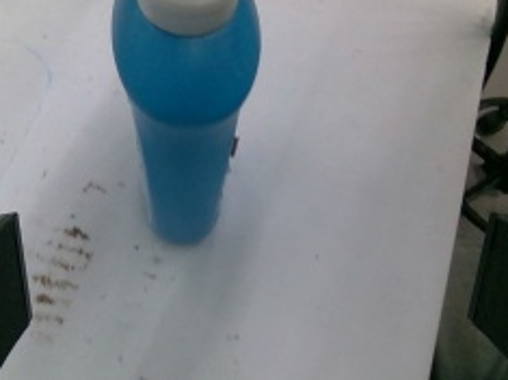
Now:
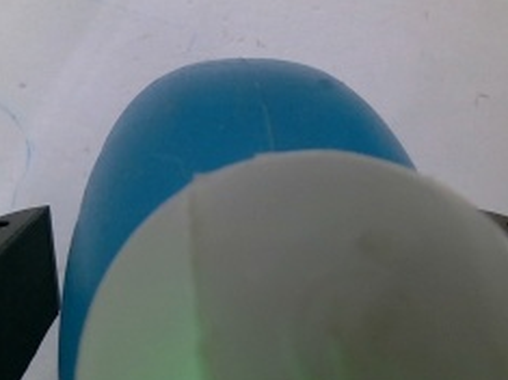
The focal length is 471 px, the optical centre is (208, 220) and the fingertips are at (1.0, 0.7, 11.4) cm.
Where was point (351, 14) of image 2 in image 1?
out of view
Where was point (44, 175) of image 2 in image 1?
[60, 94]
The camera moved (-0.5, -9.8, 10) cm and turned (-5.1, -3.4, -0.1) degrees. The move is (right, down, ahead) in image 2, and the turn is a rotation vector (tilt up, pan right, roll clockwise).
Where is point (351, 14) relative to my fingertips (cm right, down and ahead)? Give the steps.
In image 1: out of view, so can't triangulate
Depth by eye: about 25.3 cm
Right of the camera = (x - centre x) * depth / focal length = (351 - 208) * 25.3 / 471 = 7.7 cm
Down from the camera = (y - centre y) * depth / focal length = (14 - 220) * 25.3 / 471 = -11.1 cm
From the fingertips = (right, down, depth) - fingertips = (7.7, -11.1, 25.3) - (1.0, 0.7, 11.4) = (6.7, -11.8, 13.9) cm
Would closing now pinch that exact spot? no
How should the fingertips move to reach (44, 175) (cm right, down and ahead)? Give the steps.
In image 1: (60, 94)
Lens distortion: small
Corrected for the turn = (60, 94) rotated by (5.1, 3.4, 0.1) degrees = (87, 50)
Shift in y = 50 - 175 = -125 px
Pixels from centre = 50 - 220 = -170 px
Depth = (focal length * move down - pixels from centre * move ahead) / shift = (471 * (-9.8) - (-170) * 10) / (-125) = (-4615.8 - (-1700)) / (-125) = -2915.8 / (-125) = 23.3 cm
Right of the camera = (x - centre x) * depth / focal length = (44 - 208) * 23.3 / 471 = -8.1 cm
Down from the camera = (y - centre y) * depth / focal length = (175 - 220) * 23.3 / 471 = -2.2 cm
From the fingertips = (right, down, depth) - fingertips = (-8.1, -2.2, 23.3) - (1.0, 0.7, 11.4) = (-9.1, -2.9, 11.9) cm
Would closing now pinch that exact spot? no
